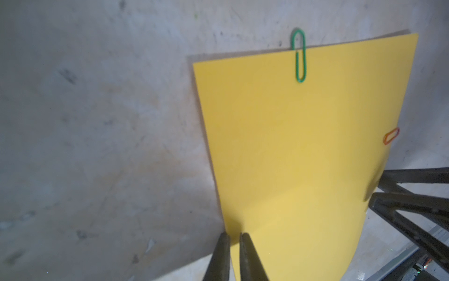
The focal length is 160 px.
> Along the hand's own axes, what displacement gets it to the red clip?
139 mm right, 42 mm up, 61 mm forward
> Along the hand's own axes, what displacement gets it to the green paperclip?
30 mm right, 100 mm up, 23 mm forward
